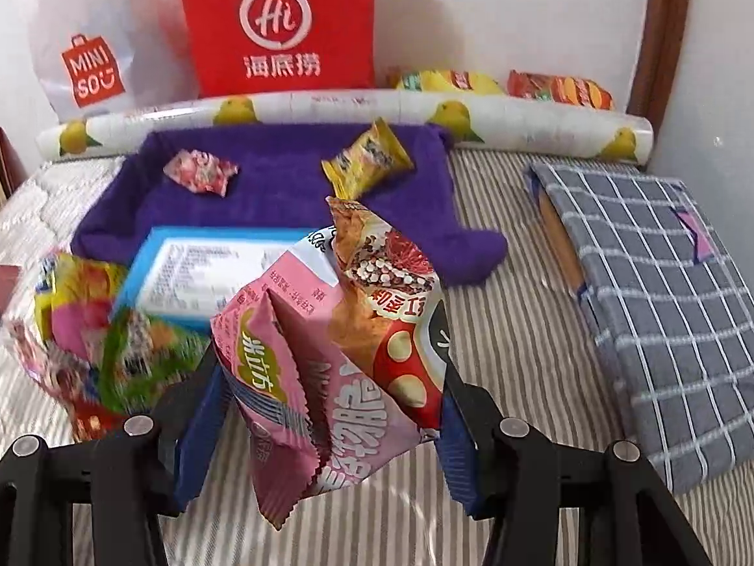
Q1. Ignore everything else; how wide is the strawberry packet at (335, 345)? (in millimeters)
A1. 57 mm

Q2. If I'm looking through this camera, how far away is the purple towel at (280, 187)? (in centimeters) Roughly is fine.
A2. 41 cm

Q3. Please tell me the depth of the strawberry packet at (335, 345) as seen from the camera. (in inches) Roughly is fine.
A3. 3 in

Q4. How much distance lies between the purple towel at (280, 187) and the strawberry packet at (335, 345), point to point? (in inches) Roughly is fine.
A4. 13 in

